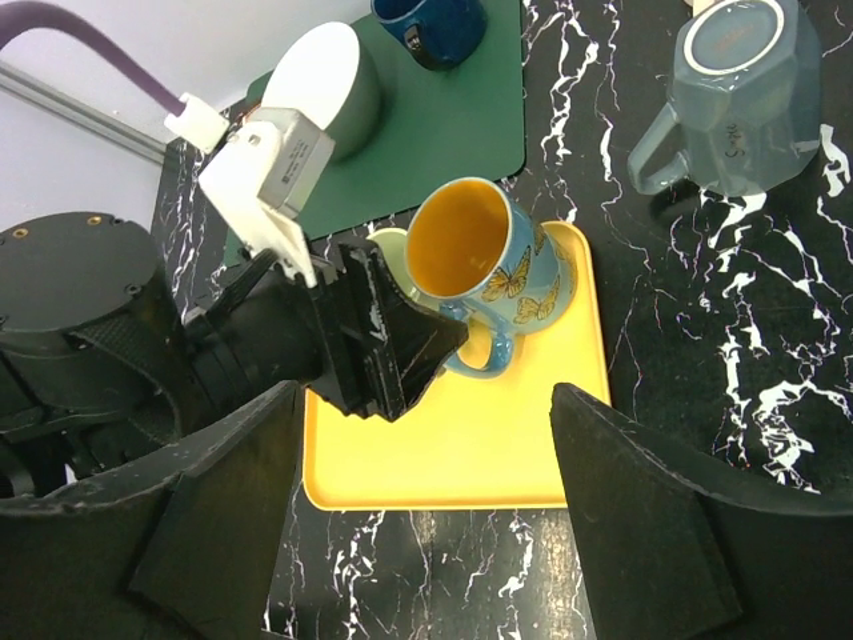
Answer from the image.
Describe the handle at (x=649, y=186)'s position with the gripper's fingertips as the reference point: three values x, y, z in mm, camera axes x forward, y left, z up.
(220, -157, 119)

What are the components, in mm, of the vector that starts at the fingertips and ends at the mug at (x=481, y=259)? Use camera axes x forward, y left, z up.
(257, -41, 71)

